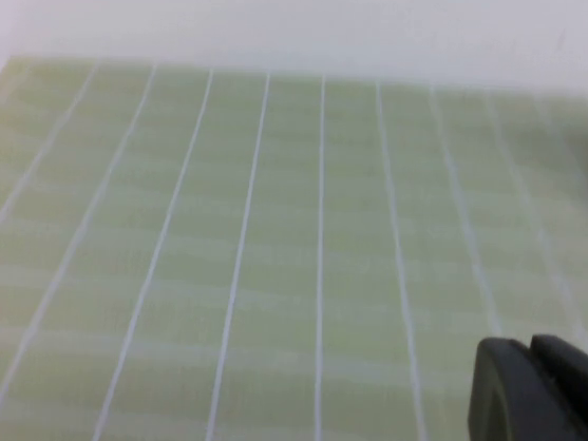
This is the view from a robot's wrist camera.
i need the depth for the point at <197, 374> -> About 12.3 inches.
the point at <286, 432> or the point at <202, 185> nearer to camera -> Pretty sure it's the point at <286, 432>.
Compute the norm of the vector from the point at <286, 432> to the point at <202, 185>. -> Around 7.8 inches, point to point.
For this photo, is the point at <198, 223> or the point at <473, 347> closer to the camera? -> The point at <473, 347> sits closer.
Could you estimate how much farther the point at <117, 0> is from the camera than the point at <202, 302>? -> Just about 7.5 inches.
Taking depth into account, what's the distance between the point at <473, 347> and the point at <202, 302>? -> The distance is about 5.8 inches.
